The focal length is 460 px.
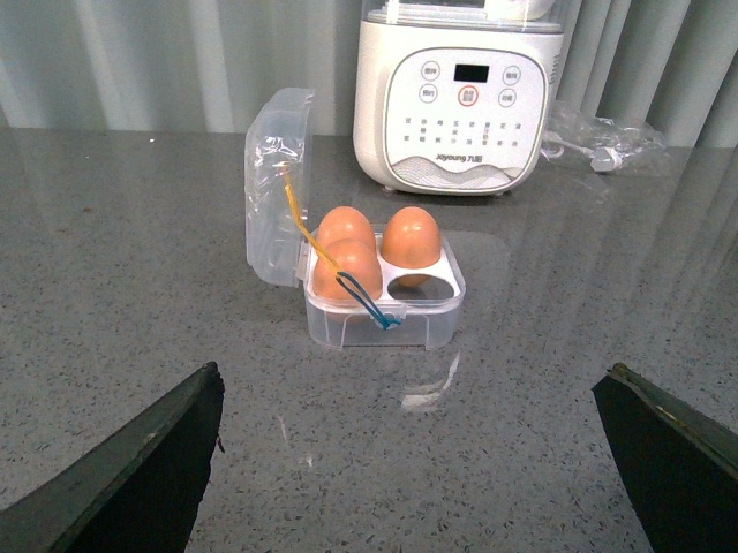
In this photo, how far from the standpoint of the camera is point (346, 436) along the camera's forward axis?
0.23 meters

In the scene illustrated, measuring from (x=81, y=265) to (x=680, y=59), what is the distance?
83.8 cm

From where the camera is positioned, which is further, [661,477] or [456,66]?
[456,66]

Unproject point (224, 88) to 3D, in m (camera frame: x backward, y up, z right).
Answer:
(-0.677, 0.289, -0.213)

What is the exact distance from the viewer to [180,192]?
495 millimetres

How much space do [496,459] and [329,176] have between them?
0.41m

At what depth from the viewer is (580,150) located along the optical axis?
0.63m

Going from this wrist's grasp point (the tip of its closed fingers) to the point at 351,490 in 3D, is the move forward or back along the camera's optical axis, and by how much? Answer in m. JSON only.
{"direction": "forward", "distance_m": 0.106}

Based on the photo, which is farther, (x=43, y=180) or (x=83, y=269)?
(x=43, y=180)

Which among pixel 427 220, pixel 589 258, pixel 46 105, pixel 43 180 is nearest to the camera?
pixel 427 220

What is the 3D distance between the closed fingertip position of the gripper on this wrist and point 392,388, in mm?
165

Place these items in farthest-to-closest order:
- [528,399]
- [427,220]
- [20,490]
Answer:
1. [427,220]
2. [528,399]
3. [20,490]

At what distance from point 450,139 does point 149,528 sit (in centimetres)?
42.8

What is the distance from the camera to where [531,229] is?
0.46 meters

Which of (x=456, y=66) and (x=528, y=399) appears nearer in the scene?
(x=528, y=399)

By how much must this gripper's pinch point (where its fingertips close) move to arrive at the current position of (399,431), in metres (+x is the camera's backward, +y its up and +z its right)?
(-0.136, -0.055, 0.007)

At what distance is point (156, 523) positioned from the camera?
0.07 meters

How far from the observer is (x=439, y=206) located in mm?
490

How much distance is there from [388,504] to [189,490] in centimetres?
13.9

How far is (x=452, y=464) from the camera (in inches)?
8.75

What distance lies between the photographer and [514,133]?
0.44 metres

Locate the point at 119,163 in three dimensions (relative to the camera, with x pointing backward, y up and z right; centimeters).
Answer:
(-57.2, 15.1, -31.2)

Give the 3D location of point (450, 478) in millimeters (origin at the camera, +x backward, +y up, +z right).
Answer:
(-215, -92, 38)

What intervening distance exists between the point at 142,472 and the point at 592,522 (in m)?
0.20

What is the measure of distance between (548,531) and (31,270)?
391 mm

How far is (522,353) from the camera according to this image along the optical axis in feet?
0.97

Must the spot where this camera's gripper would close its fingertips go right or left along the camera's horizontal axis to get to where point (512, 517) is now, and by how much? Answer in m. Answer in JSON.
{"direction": "right", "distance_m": 0.054}
